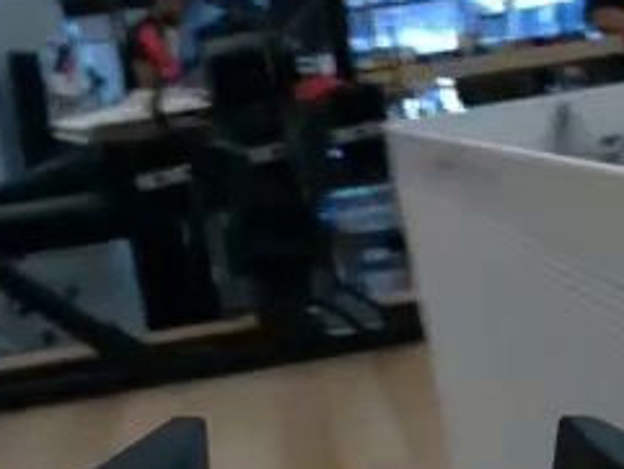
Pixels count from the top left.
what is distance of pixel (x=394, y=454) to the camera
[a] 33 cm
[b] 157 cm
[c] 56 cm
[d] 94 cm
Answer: [c]
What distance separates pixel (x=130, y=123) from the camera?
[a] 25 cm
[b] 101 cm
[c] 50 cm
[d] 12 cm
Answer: [b]
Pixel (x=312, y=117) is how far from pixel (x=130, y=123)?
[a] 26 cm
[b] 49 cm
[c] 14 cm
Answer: [b]
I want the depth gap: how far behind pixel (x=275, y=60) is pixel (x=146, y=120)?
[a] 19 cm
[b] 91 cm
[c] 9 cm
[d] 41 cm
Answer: [d]
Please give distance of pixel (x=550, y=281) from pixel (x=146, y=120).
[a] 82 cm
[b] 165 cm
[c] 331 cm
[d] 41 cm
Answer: [a]
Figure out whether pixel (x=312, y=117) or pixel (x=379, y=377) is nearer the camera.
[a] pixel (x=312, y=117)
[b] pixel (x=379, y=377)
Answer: [a]
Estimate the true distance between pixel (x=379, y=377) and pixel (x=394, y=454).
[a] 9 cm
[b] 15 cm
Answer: [b]
